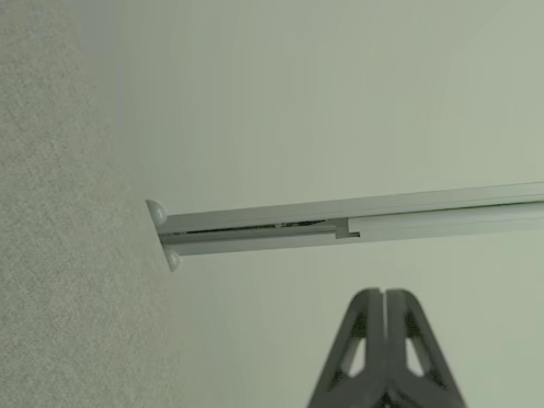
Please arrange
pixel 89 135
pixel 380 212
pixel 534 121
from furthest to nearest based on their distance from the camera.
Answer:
pixel 380 212
pixel 534 121
pixel 89 135

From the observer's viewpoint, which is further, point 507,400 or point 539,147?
point 507,400

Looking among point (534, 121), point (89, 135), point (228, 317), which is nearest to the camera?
point (89, 135)

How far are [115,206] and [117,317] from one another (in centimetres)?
7.3

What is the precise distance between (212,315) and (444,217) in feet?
1.292

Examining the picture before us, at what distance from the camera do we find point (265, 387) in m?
0.925

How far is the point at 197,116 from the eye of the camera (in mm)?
741

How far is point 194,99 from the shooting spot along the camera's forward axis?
73.1cm

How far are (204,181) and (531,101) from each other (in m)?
0.455

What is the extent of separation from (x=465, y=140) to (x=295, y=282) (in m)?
0.330

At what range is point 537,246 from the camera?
75.1cm

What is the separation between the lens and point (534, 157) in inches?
27.61

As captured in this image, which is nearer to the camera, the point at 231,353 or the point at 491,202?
the point at 491,202

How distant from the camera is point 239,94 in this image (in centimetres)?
72.2

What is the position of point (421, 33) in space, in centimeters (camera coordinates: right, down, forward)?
(18.5, -21.1, 65.9)

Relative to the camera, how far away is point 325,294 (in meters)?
0.832

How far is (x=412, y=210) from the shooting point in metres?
0.761

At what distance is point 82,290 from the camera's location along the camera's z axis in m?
0.311

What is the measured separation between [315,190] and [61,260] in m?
0.500

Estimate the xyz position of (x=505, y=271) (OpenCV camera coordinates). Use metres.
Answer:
(0.361, 0.101, 0.775)

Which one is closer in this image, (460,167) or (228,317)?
(460,167)

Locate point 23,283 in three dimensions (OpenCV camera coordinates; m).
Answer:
(-0.107, 0.036, 0.264)

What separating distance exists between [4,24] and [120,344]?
0.582 ft
